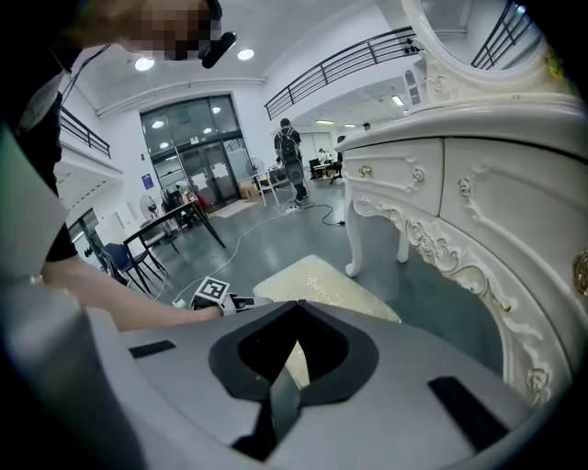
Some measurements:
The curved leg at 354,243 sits 0.70 m from the camera.
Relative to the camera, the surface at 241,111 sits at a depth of 4.17 m.
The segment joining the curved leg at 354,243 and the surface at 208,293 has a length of 0.67 m.
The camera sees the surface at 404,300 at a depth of 0.59 m.
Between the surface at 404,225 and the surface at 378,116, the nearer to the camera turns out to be the surface at 404,225.
